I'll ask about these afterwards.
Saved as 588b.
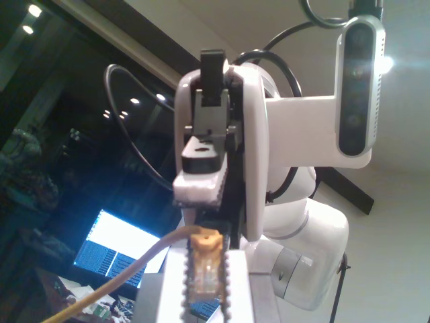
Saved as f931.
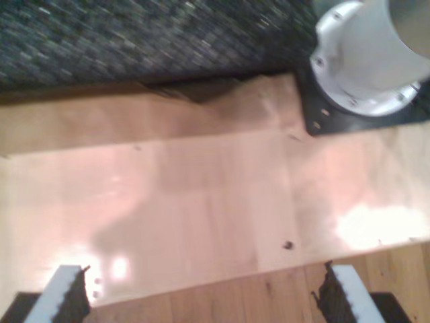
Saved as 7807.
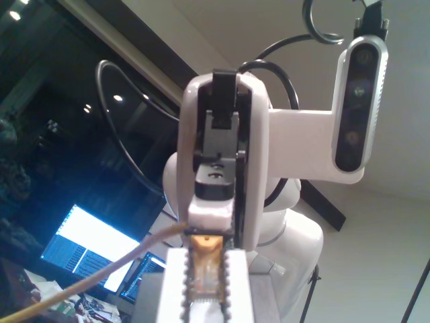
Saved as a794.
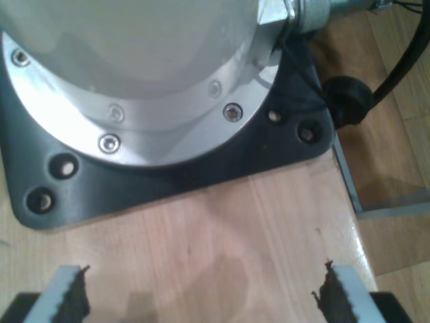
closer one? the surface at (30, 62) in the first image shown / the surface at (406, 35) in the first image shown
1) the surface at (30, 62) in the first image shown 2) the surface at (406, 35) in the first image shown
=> 2
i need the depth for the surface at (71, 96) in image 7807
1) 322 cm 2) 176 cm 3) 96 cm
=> 1
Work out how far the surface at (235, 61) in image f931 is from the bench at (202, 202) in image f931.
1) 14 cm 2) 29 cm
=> 1
